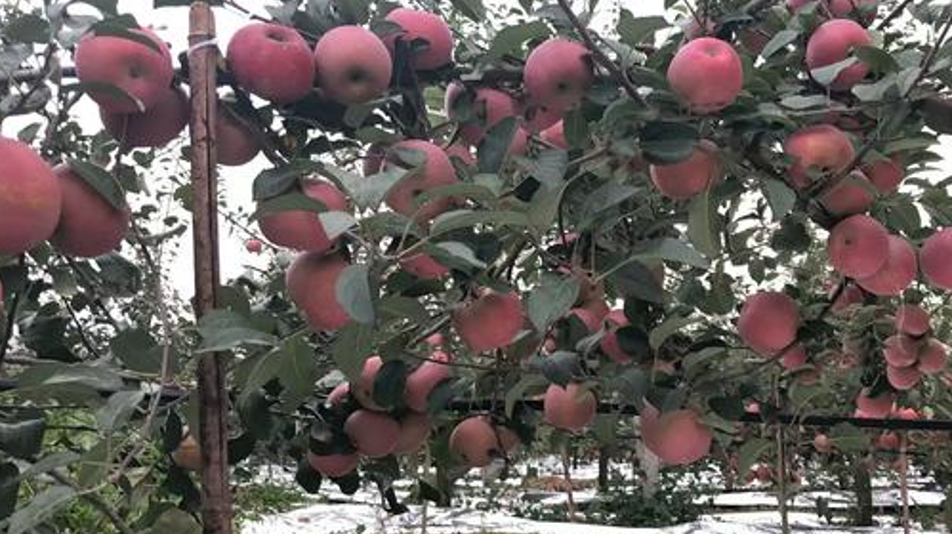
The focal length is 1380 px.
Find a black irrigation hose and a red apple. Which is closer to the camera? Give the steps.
Black irrigation hose: at (622, 409), depth ≈ 178.8 cm
Red apple: at (124, 71), depth ≈ 119.1 cm
Depths: 119.1 < 178.8
Answer: red apple
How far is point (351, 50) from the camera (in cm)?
126.6
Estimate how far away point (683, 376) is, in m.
1.569
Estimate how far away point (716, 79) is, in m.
1.262
